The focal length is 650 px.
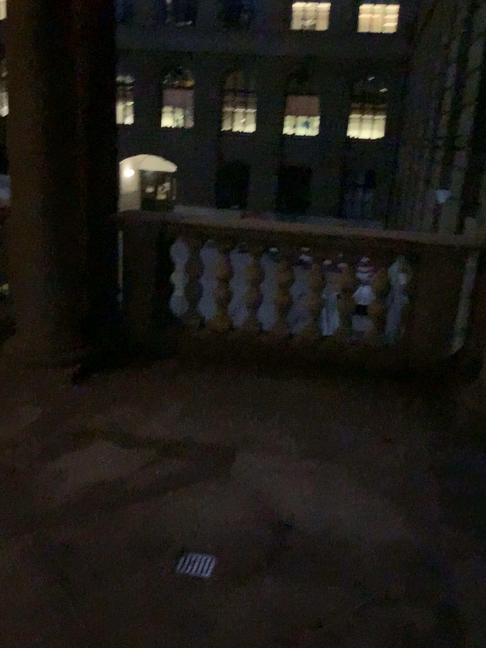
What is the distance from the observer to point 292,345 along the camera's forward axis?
185 inches

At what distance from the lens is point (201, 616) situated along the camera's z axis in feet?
7.19

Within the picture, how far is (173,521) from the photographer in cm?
275

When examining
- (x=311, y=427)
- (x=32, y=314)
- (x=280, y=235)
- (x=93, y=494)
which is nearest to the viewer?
(x=93, y=494)

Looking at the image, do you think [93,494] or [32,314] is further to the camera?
[32,314]

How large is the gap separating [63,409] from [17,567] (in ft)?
4.65

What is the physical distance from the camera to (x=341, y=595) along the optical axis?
2.34 m

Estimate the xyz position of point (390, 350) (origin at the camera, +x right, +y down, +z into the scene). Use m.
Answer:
(1.03, 0.19, 4.55)

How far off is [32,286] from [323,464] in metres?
2.10

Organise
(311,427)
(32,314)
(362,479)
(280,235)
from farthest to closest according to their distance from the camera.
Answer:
(280,235) > (32,314) > (311,427) > (362,479)

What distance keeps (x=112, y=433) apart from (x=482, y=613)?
201 centimetres

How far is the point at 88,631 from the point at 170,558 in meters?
0.46

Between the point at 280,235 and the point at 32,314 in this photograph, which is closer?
the point at 32,314

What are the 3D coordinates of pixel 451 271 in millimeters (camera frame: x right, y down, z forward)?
(1379, -346, 4291)

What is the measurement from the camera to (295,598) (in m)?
2.31

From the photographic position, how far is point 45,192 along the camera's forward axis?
3.95 metres

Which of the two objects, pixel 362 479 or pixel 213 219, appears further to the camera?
pixel 213 219

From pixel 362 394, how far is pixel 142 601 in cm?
233

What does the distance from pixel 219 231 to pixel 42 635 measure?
3.00 m

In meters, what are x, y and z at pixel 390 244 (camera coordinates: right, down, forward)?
(0.98, -0.53, 4.33)

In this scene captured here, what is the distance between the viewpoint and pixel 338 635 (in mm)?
2143

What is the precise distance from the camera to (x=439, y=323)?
4.39m

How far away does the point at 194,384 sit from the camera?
4210 mm
